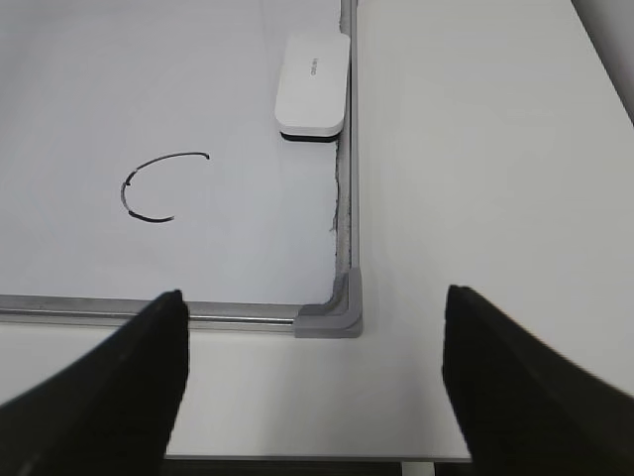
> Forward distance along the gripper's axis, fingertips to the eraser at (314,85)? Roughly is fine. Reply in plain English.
The forward offset of the eraser at (314,85) from the gripper's fingertips along the tool axis is 14 inches.
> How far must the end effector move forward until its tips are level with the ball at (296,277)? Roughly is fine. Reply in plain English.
This photo doesn't show any ball.
